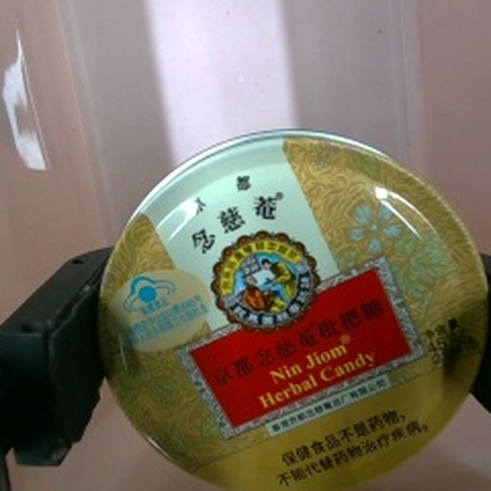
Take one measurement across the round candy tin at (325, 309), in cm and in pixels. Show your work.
True size ≈ 6.2 cm
Edge pixels: (101, 309), (485, 309)
Apparent size = 485 - 101 = 384 px
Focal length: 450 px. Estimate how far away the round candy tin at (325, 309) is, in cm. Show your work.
Depth = focal length · true size / apparent size = 450 · 6.2 / 384 = 7.3 cm
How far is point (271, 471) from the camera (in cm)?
7.5
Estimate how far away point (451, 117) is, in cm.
20.0
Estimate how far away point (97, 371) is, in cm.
7.7
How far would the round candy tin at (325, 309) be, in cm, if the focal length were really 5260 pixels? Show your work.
Depth = focal length · true size / apparent size = 5260 · 6.2 / 384 = 84.9 cm
